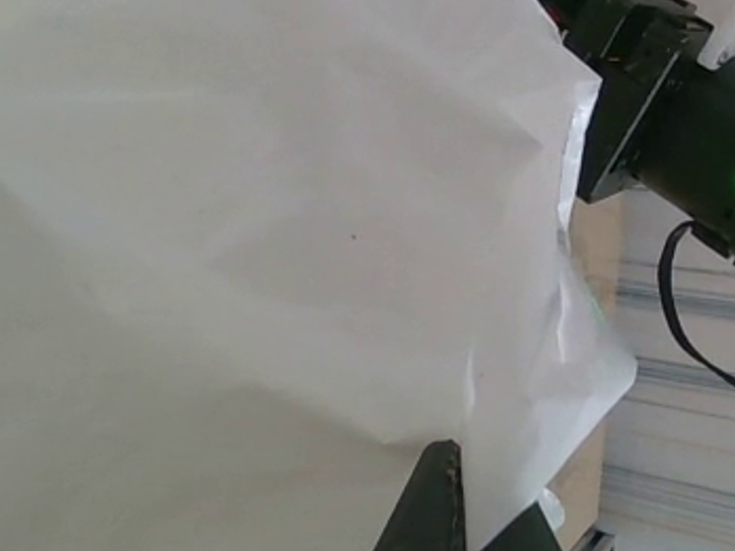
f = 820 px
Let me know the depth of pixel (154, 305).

26.3 centimetres

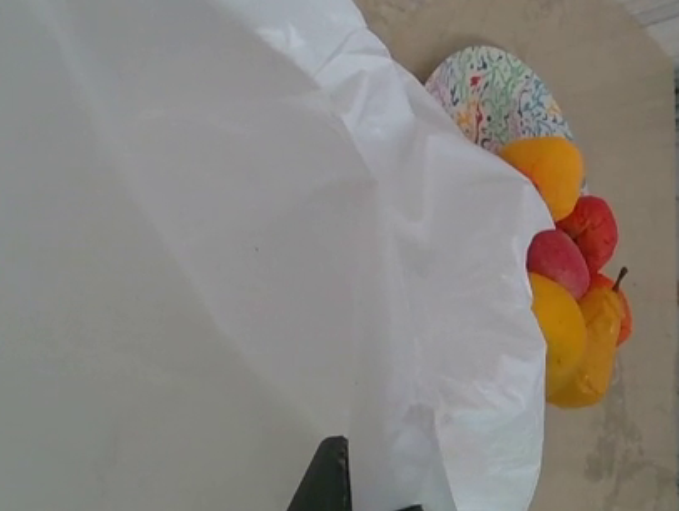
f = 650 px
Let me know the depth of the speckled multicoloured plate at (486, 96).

47.0 centimetres

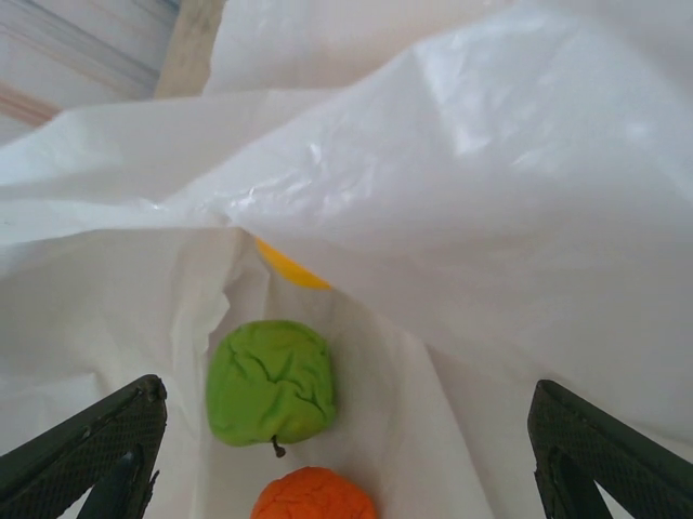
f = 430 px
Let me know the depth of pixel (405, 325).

22.8 centimetres

